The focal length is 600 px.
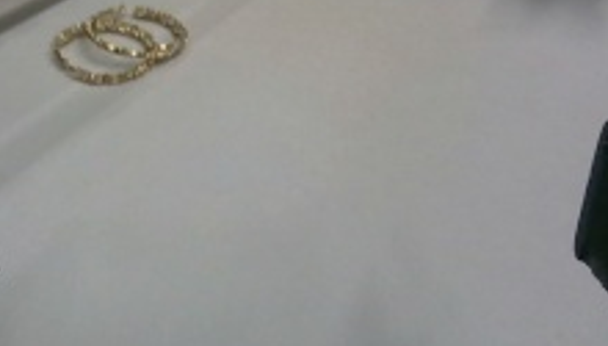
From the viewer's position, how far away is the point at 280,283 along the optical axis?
0.177m

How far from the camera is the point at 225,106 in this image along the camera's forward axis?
0.230 m

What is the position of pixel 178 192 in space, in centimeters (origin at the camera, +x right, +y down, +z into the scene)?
(-4.1, 0.6, 19.4)

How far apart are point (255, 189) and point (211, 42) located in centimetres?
9.0

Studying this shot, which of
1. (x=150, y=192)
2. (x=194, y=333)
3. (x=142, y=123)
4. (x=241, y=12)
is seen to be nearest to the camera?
(x=194, y=333)

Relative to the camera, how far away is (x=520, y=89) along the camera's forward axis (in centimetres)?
27.1

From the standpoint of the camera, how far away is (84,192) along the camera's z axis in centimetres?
18.7

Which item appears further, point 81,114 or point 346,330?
point 81,114

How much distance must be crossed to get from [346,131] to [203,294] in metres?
0.091

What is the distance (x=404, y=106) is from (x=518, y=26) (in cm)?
10.6

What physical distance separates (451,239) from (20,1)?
8.37 inches

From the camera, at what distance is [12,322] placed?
0.498 feet

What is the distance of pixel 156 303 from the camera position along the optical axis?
0.539 feet

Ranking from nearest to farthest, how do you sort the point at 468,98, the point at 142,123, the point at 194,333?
the point at 194,333 → the point at 142,123 → the point at 468,98

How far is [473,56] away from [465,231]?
0.366ft

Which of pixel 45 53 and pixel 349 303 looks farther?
pixel 45 53

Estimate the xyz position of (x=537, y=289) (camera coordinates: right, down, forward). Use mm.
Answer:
(69, 34, 193)

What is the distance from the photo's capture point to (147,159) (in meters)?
0.203

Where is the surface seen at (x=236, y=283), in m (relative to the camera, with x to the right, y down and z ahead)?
(-0.020, 0.031, 0.174)

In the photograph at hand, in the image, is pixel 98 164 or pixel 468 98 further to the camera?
pixel 468 98

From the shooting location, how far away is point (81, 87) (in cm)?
22.4

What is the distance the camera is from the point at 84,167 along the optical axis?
195mm
